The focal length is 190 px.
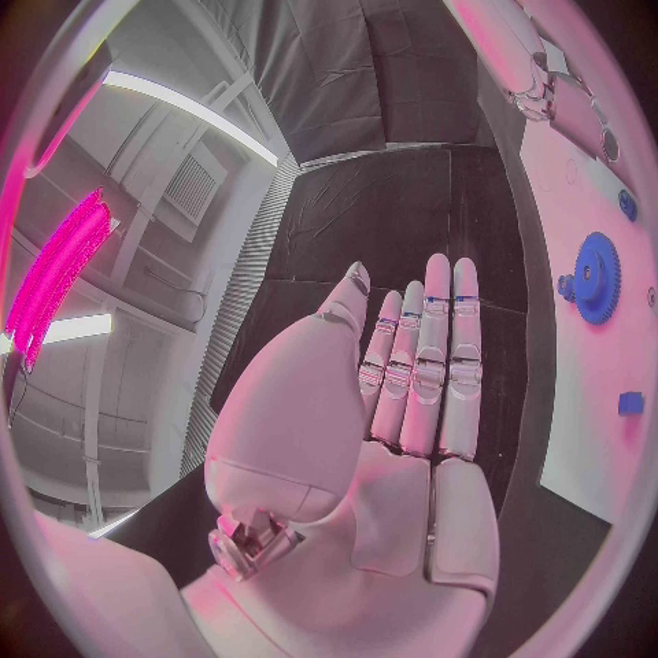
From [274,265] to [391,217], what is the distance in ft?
2.329

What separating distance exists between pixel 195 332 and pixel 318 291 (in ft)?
4.078

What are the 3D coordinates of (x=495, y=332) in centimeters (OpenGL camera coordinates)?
(59.3, -0.1, -51.9)

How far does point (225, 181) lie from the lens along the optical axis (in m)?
1.590

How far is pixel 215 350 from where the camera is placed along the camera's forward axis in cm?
119.3

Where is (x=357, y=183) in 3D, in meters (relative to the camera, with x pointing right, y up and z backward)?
(0.146, 0.701, -0.950)

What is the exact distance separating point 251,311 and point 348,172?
36.90 inches

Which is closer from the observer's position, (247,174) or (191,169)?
(191,169)

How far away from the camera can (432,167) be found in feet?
2.475

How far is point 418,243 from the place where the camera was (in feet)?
2.317

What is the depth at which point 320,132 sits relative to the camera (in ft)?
3.158

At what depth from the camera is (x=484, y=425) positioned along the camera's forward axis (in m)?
0.473

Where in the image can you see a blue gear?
(598, 274)

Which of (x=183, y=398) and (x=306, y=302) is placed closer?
(x=306, y=302)

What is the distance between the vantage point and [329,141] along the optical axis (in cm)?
101.2

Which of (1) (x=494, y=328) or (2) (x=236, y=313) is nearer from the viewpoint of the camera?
(1) (x=494, y=328)

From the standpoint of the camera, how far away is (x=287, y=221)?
1.151 metres

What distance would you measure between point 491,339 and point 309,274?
846 millimetres
